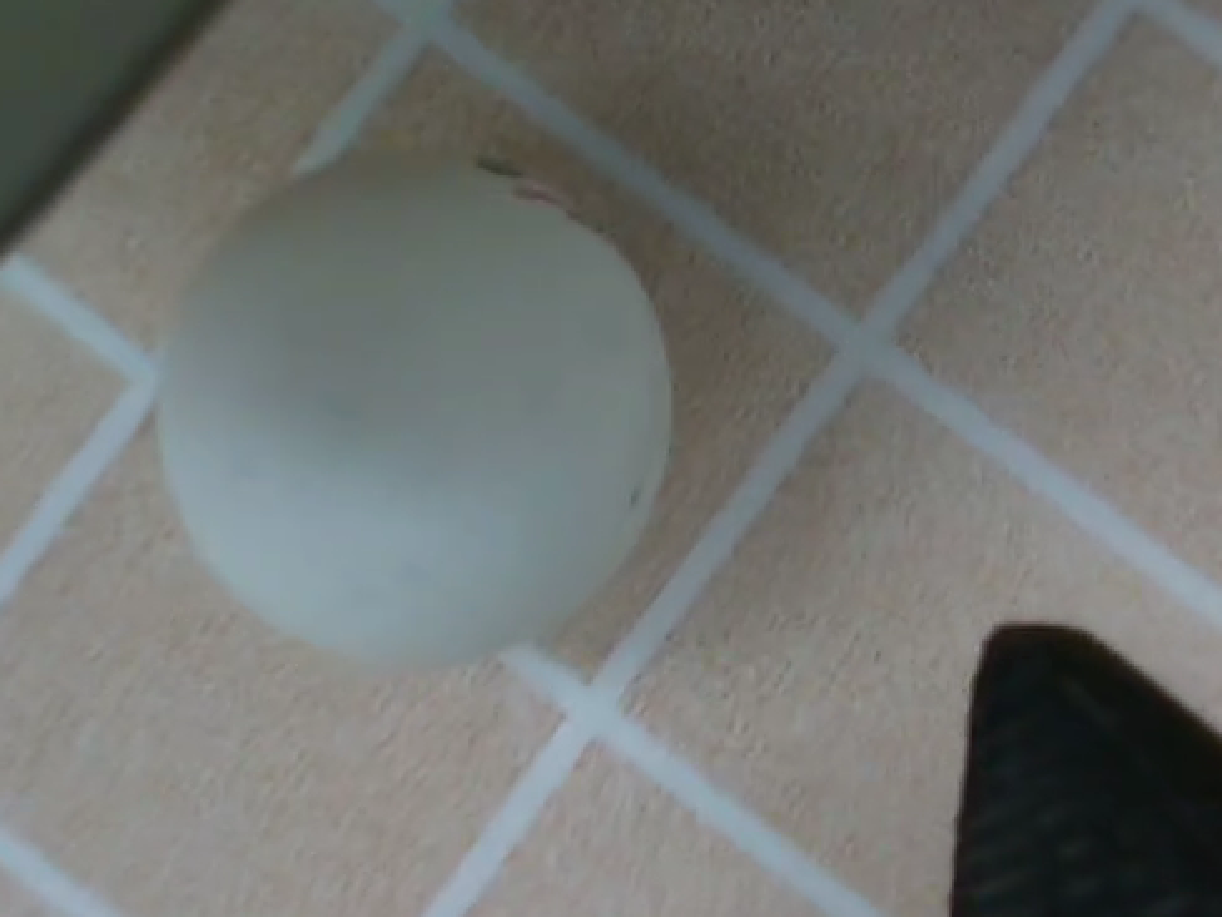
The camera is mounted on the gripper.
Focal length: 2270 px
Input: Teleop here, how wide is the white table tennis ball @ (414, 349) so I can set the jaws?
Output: 3.9 cm
